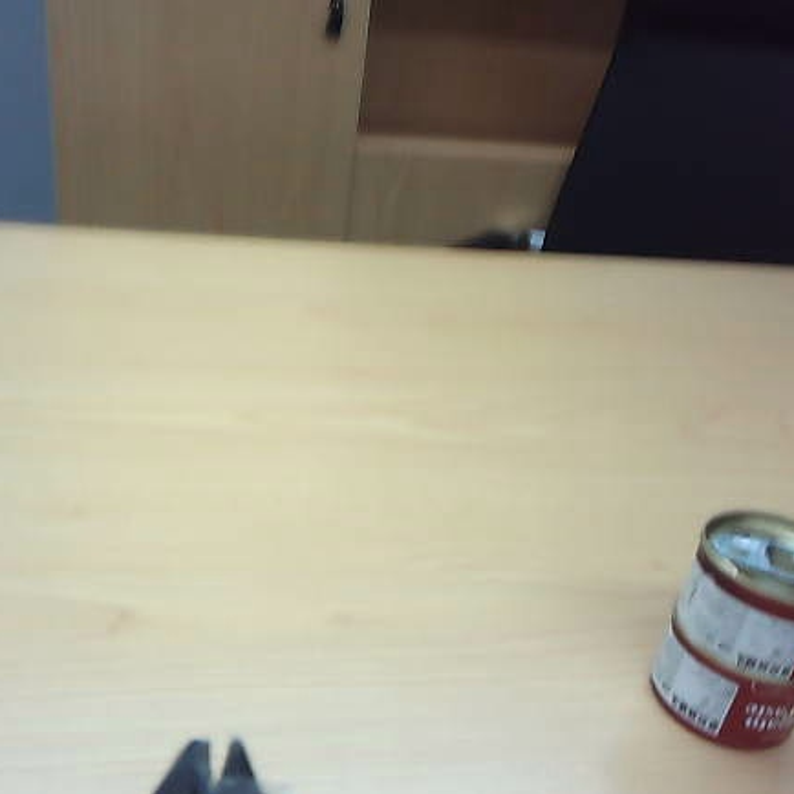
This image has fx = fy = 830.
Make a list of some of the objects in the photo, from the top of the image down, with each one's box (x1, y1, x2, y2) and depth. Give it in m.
1. wooden cabinet: [48, 0, 368, 238]; 1.527 m
2. wooden cabinet: [349, 0, 626, 243]; 1.830 m

